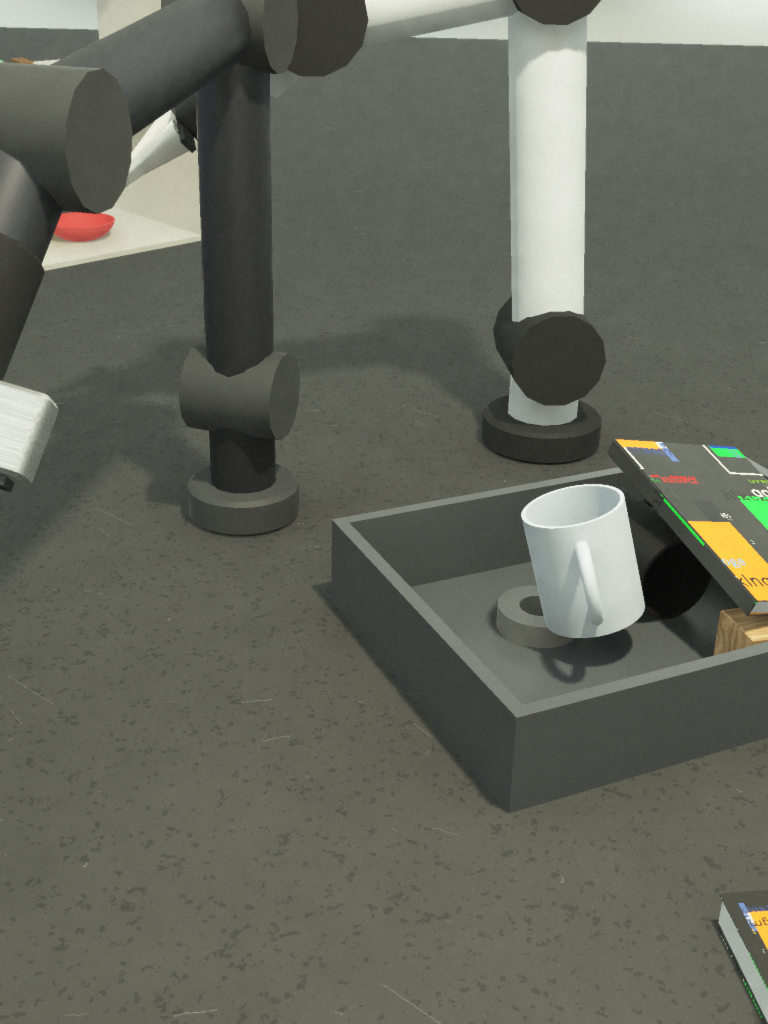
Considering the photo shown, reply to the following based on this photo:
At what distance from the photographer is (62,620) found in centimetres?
103.7

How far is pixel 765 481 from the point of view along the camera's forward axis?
1.100 meters

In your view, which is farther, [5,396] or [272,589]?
[272,589]

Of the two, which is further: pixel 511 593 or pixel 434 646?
pixel 511 593

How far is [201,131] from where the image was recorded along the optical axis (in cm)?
105.0

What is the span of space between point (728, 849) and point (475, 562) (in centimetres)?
37.5

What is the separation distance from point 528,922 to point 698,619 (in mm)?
384

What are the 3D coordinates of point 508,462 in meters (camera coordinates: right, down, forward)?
(0.130, -0.052, 1.340)

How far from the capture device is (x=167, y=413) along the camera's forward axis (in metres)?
1.444

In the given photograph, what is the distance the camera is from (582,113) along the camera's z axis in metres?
1.219

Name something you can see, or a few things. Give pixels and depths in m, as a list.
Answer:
- book (708, 509): 1.021 m

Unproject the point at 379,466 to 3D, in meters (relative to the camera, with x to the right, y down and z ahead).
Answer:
(-0.005, -0.047, 1.324)

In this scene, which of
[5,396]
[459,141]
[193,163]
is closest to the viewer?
[5,396]

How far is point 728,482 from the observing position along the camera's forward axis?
1074 millimetres

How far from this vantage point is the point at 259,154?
1.056 metres

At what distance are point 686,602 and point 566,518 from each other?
0.449 feet

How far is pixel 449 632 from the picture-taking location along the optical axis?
88.9cm

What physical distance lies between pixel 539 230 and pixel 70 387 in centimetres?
59.5
